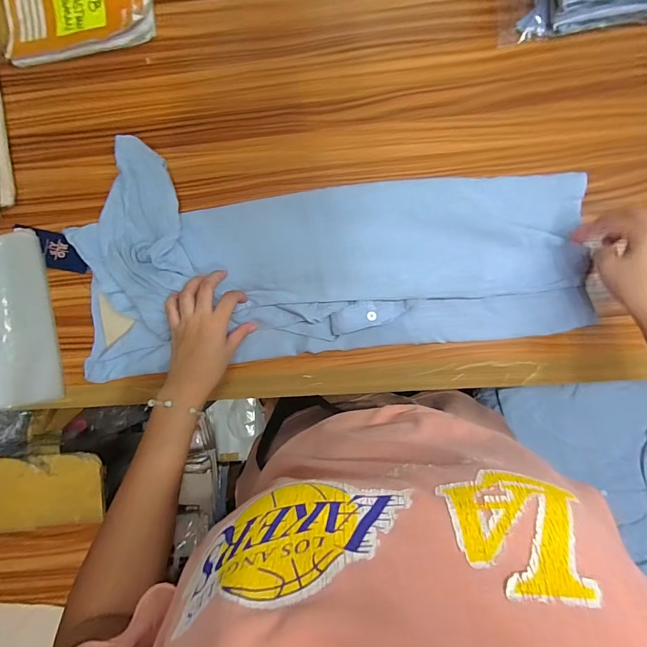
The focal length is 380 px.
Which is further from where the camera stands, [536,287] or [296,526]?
[536,287]

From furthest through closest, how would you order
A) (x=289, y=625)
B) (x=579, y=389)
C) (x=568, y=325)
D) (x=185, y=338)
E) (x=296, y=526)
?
(x=579, y=389)
(x=568, y=325)
(x=185, y=338)
(x=296, y=526)
(x=289, y=625)

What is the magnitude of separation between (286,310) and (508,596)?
1.141ft

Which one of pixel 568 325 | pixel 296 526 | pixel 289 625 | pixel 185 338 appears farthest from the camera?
pixel 568 325

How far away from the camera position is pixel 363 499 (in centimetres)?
23.0

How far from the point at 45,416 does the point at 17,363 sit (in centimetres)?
9.3

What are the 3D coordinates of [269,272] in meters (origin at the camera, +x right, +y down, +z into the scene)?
(-0.067, -0.064, 0.467)

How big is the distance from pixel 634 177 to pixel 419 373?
356mm

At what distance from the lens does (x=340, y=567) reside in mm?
195

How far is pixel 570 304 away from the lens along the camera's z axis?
0.469 meters

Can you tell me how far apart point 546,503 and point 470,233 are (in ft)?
1.082

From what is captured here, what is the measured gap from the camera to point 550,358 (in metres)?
0.478

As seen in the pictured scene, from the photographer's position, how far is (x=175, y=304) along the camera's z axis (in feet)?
1.467

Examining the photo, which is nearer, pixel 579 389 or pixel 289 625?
pixel 289 625

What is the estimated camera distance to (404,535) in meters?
0.211

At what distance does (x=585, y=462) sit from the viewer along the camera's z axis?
2.642ft

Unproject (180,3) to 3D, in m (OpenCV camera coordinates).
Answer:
(-0.195, -0.435, 0.481)

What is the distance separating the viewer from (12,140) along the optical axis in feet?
1.625

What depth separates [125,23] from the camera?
466 millimetres

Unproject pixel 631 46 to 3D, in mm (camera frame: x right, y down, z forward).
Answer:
(367, -333, 455)

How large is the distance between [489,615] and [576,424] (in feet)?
2.592

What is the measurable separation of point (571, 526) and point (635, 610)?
0.121 ft

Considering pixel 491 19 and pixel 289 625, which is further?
pixel 491 19
